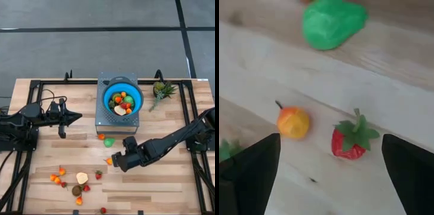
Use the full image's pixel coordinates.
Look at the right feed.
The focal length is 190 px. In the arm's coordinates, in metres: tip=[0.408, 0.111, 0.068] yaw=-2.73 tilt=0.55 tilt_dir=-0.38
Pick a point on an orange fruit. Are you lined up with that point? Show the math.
Orange fruit: at (294, 122)
Spot straight below the gripper: (352, 132)
Error right in the image ≈ -0.054 m
Error up in the image ≈ 0.007 m
Image right, in the arm's axes = (cos(yaw), sin(yaw)) = (cos(-2.73), sin(-2.73)) = (-0.916, -0.400)
Image up, in the arm's axes = (-sin(yaw), cos(yaw)) = (0.400, -0.916)
Move = error right × image right + error up × image up = -0.054 × (-0.916, -0.400) + 0.007 × (0.400, -0.916) = (0.052, 0.015) m
Goal = tip + move = (0.408, 0.111) + (0.052, 0.015) = (0.460, 0.126) m
Length of the move = √(0.052² + 0.015²) = 0.054 m
Lined up (within 0.02 m)? 0.054 ≥ 0.02, so no
